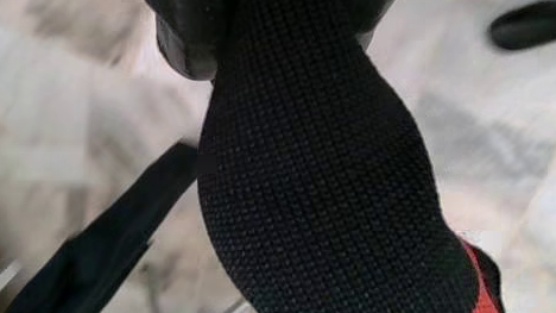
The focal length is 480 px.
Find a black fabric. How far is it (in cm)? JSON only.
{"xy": [328, 233], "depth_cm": 5.5}
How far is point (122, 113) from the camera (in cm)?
103.2
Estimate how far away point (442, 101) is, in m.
0.81
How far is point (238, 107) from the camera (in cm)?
6.1
